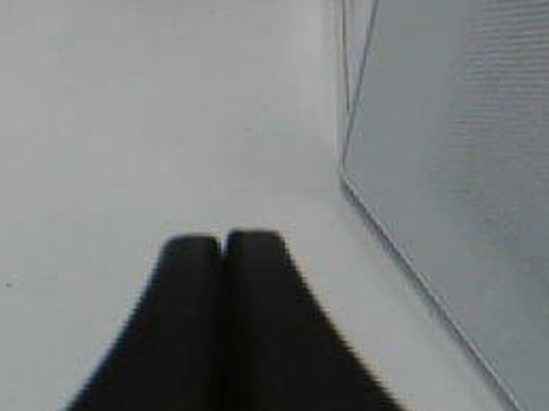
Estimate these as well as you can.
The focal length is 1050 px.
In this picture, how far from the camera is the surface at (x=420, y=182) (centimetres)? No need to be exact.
Roughly 41 cm

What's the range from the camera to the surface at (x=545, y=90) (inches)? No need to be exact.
Roughly 13 in

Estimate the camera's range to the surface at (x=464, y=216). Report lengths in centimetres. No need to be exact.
Roughly 39 cm

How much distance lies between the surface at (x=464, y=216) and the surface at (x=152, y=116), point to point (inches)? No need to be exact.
Roughly 7 in

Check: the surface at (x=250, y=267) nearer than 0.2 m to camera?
Yes

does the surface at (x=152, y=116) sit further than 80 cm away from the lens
No

